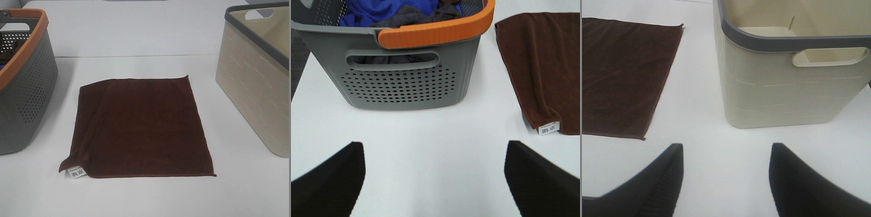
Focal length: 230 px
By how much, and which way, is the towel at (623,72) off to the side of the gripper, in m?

0.210 to the left

